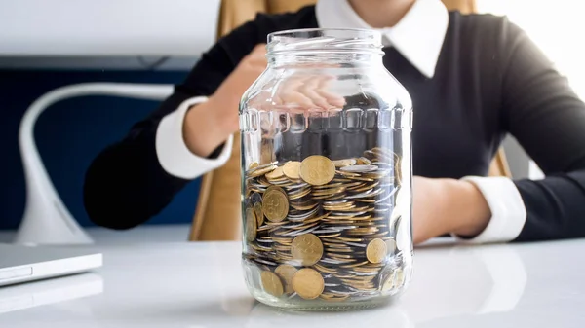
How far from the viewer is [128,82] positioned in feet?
5.40

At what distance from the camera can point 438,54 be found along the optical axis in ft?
3.31

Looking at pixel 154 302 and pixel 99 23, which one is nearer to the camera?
pixel 154 302

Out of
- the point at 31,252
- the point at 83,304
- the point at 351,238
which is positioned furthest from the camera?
the point at 31,252

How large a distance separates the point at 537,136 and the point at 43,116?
44.5 inches

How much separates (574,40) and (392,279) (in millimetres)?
1066

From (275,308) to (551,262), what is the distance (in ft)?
0.83

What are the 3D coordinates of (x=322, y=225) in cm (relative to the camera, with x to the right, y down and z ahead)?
(1, 3, 32)

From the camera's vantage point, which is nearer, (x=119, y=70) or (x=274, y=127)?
(x=274, y=127)

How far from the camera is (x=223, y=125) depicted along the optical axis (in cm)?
80

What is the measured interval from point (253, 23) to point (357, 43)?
2.38 ft

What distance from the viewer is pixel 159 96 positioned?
4.39ft

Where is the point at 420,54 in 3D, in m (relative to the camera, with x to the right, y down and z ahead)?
(0.18, -0.16, 0.98)

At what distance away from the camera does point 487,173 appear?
102 cm

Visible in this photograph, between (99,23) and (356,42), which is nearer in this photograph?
(356,42)

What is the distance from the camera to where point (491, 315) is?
0.33 meters

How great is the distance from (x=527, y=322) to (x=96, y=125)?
144cm

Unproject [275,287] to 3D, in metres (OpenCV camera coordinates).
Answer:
(-0.01, 0.06, 0.34)

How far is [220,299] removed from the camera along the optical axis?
0.39m

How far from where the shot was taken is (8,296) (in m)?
0.42

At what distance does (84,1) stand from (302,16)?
1.18 feet

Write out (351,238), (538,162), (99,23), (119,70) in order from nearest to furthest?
(351,238)
(538,162)
(99,23)
(119,70)

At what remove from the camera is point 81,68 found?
1.57 m
